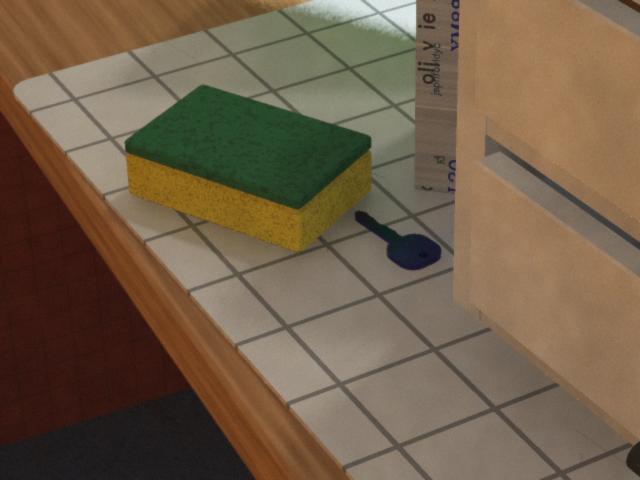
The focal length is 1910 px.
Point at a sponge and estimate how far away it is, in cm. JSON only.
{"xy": [249, 166], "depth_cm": 76.7}
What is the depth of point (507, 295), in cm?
67.8
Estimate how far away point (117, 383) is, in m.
2.003
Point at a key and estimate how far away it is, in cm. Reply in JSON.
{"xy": [403, 246], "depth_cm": 76.1}
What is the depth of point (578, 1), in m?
0.588
